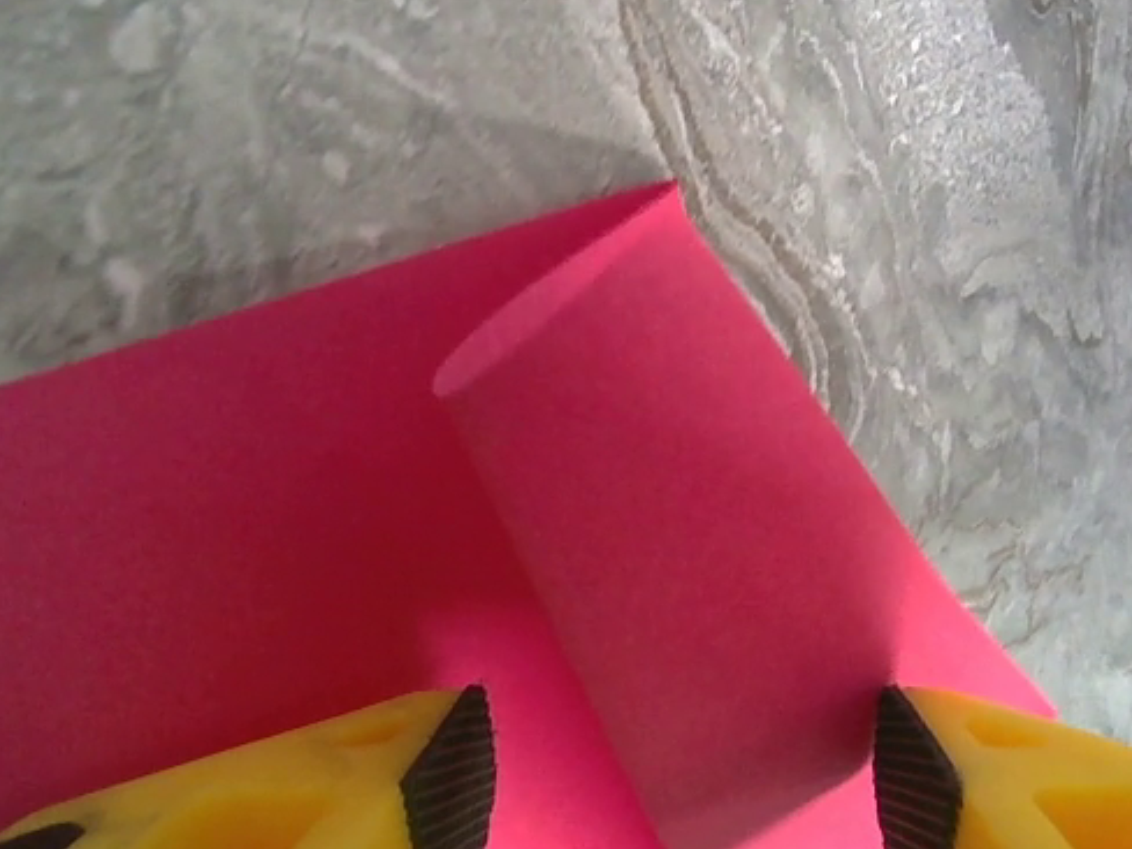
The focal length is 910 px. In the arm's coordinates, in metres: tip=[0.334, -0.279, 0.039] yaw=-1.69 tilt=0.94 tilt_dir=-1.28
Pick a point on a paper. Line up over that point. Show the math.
Paper: at (527, 462)
Where the gripper would land: (591, 702)
Error right in the image ≈ -0.003 m
Error up in the image ≈ 0.028 m
Image right, in the arm's axes = (cos(yaw), sin(yaw)) = (cos(-1.69), sin(-1.69)) = (-0.119, -0.993)
Image up, in the arm's axes = (-sin(yaw), cos(yaw)) = (0.993, -0.119)
Move = error right * image right + error up * image up = -0.003 * (-0.119, -0.993) + 0.028 * (0.993, -0.119) = (0.028, 0.000) m
Target = tip + move = (0.334, -0.279) + (0.028, 0.000) = (0.362, -0.279) m
Length of the move = sqrt(0.028^2 + 0.000^2) = 0.028 m
Lined up before moving (within 0.02 m)? 0.028 >= 0.02, so no
